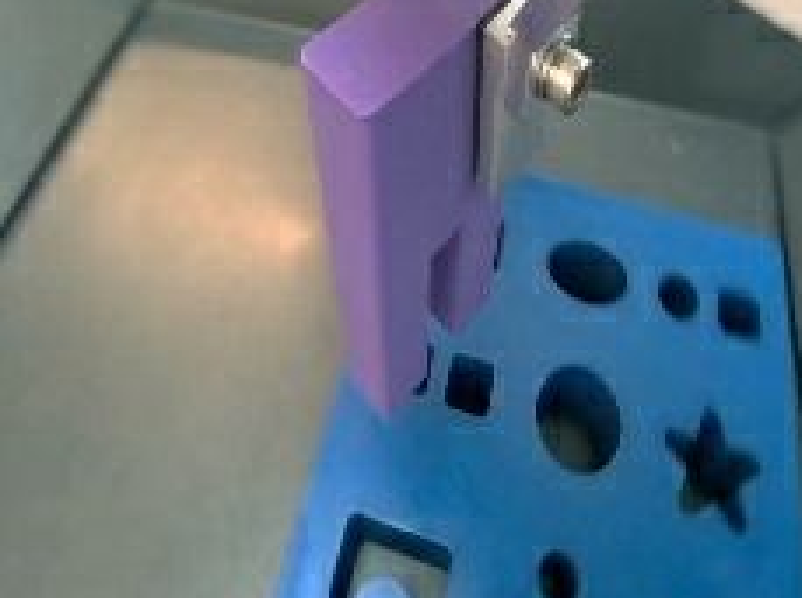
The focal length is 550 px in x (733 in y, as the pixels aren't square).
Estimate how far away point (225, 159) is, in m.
0.41
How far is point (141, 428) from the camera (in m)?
0.32
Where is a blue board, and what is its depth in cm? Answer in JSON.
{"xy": [604, 477], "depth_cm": 26.3}
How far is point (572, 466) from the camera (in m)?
0.31
